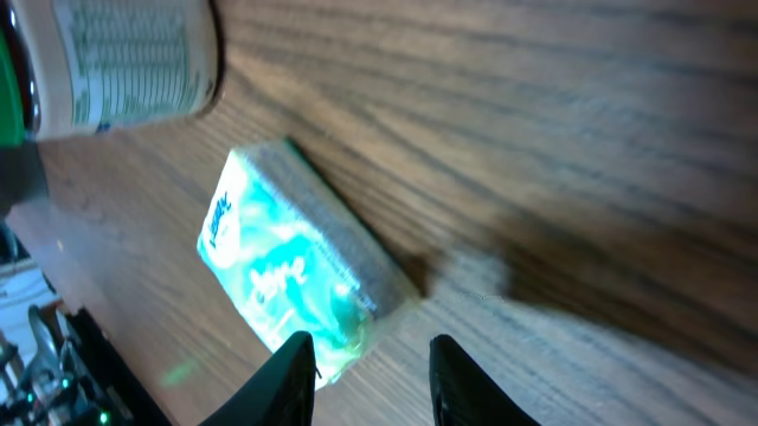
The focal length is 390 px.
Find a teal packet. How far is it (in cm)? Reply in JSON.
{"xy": [312, 279], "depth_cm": 11.6}
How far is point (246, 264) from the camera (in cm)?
13.1
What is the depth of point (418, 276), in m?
0.121
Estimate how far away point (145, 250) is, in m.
0.265
